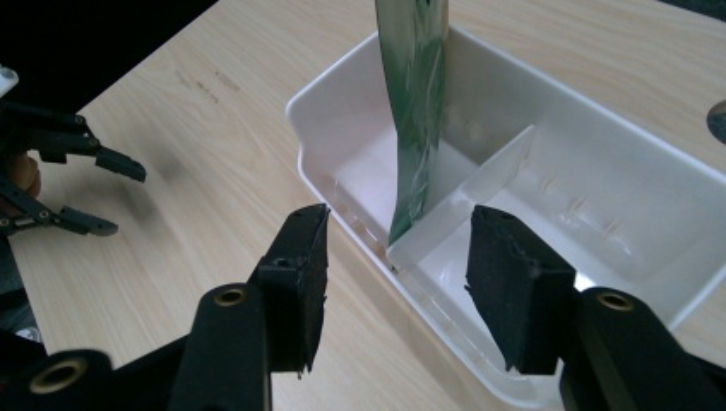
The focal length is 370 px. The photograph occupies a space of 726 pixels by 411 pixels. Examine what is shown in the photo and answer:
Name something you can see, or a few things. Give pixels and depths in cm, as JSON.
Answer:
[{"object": "low partition", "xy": [466, 199], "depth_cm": 26.1}]

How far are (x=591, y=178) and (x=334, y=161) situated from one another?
0.190 metres

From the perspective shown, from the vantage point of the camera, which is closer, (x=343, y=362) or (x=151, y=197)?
(x=343, y=362)

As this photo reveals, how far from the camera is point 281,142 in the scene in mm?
364

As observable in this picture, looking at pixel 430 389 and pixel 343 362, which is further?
pixel 343 362

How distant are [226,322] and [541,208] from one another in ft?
0.861

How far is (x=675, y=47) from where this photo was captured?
1.003 feet

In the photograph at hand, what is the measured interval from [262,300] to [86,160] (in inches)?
18.66

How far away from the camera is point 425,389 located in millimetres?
244

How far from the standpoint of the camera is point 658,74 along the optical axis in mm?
299

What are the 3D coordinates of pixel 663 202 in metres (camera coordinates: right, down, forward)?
(0.165, -0.001, 0.202)

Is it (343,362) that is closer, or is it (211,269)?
(343,362)

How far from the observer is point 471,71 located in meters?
0.261

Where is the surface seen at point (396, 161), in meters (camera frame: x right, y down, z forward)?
(0.029, -0.038, 0.324)

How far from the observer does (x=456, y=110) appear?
0.999ft

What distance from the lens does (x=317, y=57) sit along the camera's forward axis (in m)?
0.404

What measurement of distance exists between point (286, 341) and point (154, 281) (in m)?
0.313

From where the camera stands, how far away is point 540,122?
0.241 meters
